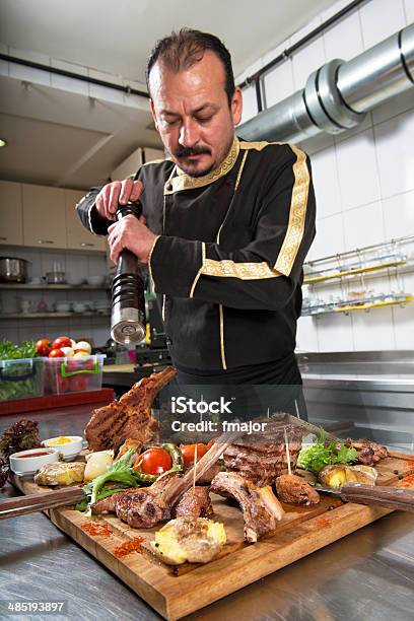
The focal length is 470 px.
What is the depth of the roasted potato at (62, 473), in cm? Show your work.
Edge pixels: (34, 476), (84, 472)
True span ~ 9.9 cm
Span in the image = sqrt((84 - 34)**2 + (476 - 472)**2) = 50 px
Depth = focal length * true span / span in the image = 470 * 9.9 / 50 = 93.1 cm
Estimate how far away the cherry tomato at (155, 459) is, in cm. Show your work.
Edge pixels: (134, 462), (172, 462)
True span ~ 7.1 cm
Span in the image = 172 - 134 = 38 px
Depth = focal length * true span / span in the image = 470 * 7.1 / 38 = 87.8 cm
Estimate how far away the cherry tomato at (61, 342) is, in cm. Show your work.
Edge pixels: (51, 343), (71, 340)
True span ~ 9.4 cm
Span in the image = sqrt((71 - 51)**2 + (343 - 340)**2) = 20 px
Depth = focal length * true span / span in the image = 470 * 9.4 / 20 = 220.9 cm
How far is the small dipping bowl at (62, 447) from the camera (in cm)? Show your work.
Edge pixels: (42, 444), (83, 444)
True span ~ 9.7 cm
Span in the image = 83 - 42 = 41 px
Depth = focal length * true span / span in the image = 470 * 9.7 / 41 = 111.2 cm
